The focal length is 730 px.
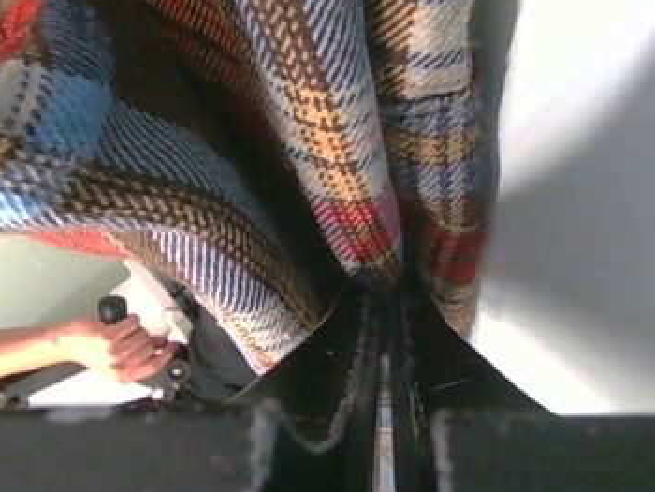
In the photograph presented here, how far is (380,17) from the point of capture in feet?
0.302

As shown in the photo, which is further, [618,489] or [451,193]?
[451,193]

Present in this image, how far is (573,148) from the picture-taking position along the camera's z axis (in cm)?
9.6

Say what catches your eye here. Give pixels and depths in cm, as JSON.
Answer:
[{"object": "plaid cloth", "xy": [349, 94], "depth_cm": 9.7}]

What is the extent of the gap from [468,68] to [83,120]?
52 mm

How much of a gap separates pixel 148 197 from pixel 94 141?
1.1cm

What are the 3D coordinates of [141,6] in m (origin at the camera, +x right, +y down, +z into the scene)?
(-0.029, -0.038, 0.114)

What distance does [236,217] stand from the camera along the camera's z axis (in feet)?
0.389

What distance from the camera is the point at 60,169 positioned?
0.097 meters

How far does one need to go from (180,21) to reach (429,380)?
66 millimetres

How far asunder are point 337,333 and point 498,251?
44mm

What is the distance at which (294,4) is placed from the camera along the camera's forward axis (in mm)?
85

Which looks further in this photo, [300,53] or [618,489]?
[300,53]

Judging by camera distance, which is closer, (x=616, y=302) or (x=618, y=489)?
(x=618, y=489)

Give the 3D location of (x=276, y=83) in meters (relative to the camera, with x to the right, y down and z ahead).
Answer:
(-0.007, -0.022, 0.096)

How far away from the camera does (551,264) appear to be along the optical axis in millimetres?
123

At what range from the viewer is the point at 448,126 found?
106 millimetres

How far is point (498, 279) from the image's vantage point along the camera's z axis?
5.69 inches
